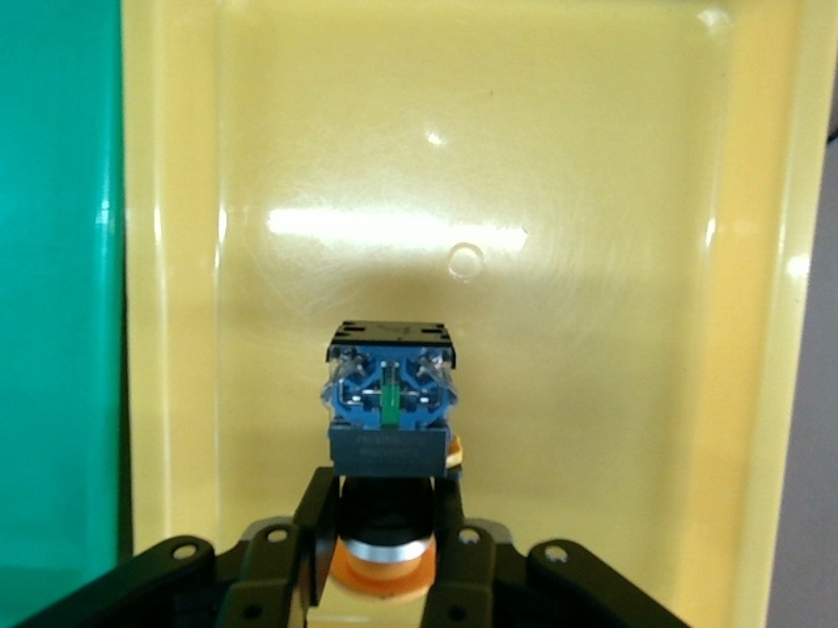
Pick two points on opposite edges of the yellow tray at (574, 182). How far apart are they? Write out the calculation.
Physical span ≈ 26.2 cm
Opposite edges: (130, 313), (801, 313)
Span in the image = 801 - 130 = 671 px
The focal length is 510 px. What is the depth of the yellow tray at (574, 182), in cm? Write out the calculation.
Depth = focal length * physical span / span in the image = 510 * 26.2 / 671 = 19.9 cm
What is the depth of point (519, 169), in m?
0.218
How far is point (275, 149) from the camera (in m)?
0.216
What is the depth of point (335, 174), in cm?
21.7
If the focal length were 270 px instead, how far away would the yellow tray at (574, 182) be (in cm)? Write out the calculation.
Depth = focal length * physical span / span in the image = 270 * 26.2 / 671 = 10.5 cm
